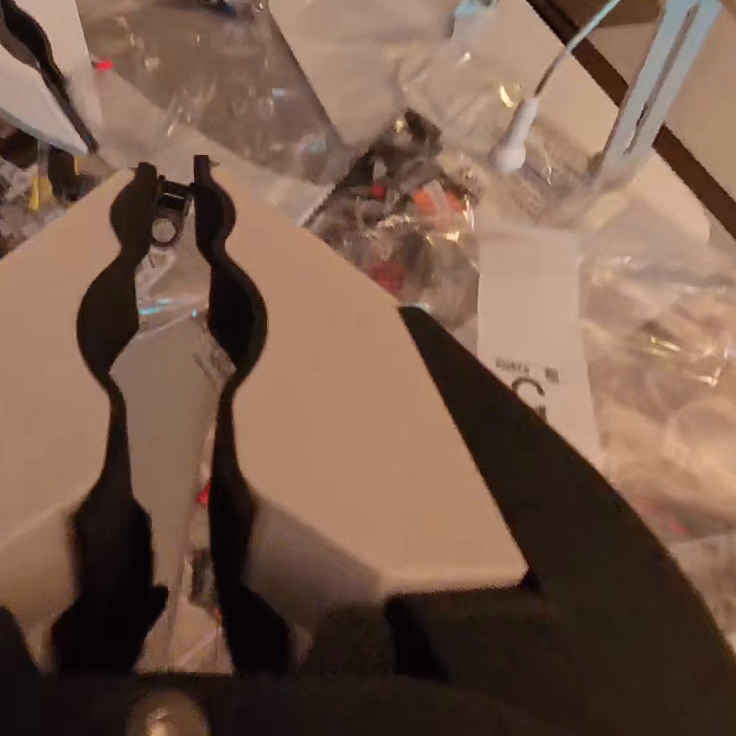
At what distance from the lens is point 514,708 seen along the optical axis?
0.065 m

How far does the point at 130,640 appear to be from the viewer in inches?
9.02

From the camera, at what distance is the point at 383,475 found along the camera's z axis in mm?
78

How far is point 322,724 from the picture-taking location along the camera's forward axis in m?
0.056

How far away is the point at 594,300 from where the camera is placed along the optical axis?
0.314m

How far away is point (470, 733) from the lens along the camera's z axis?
0.192ft

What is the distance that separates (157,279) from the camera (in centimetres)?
27.7

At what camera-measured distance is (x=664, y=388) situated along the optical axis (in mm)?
310

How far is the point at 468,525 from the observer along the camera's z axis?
7.6 centimetres
